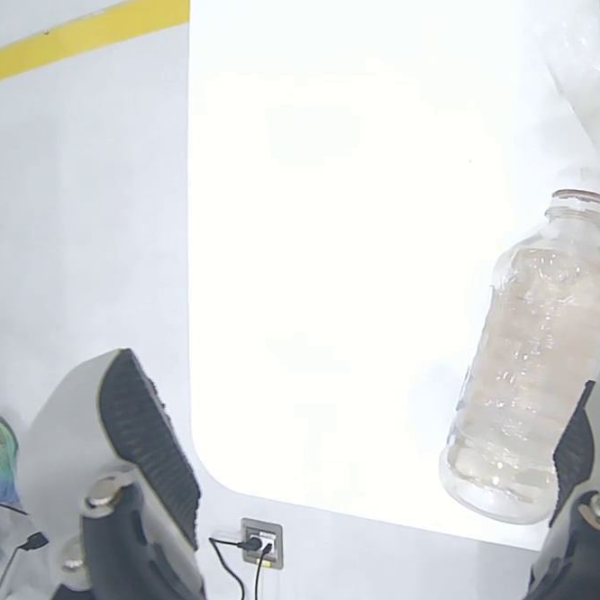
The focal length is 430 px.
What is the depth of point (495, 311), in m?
0.219
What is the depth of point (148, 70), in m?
1.027
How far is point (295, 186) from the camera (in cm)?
29.8
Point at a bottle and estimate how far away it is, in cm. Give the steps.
Position in the image: (558, 286)
Edge pixels: (481, 513), (599, 171)
Apparent size = √((599 − 481)² + (513 − 171)²) = 362 px
Actual size ≈ 17.8 cm
Depth = focal length × actual size ÷ apparent size = 430 × 17.8 ÷ 362 = 21.1 cm
